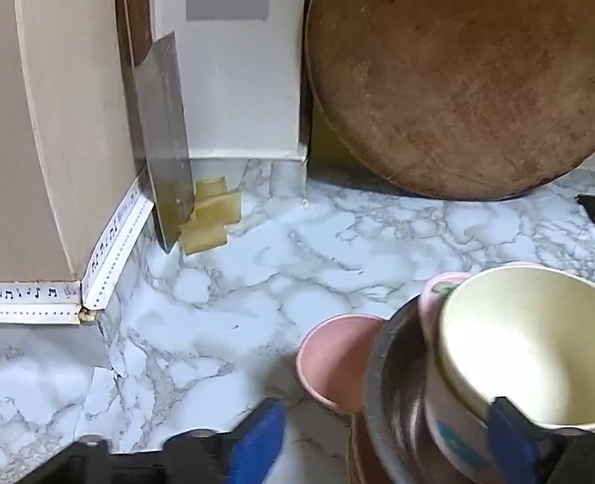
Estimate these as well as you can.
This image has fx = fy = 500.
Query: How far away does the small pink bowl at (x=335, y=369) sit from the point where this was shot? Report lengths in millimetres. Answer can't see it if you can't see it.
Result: Around 306mm
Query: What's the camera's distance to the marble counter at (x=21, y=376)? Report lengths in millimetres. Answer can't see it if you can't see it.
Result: Around 357mm
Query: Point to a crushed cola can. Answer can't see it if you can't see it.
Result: can't see it
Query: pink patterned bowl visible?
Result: Yes
